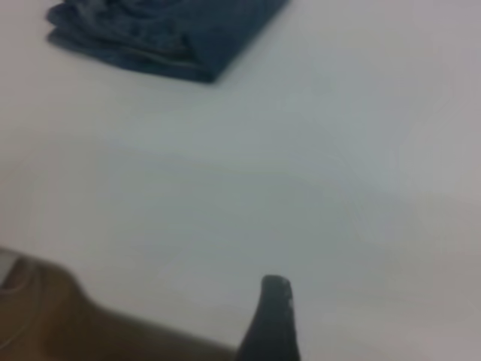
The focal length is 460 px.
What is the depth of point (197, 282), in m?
0.43
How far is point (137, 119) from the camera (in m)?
0.54
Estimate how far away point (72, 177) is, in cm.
50.5
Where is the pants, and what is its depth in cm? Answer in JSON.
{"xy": [162, 30], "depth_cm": 54.2}
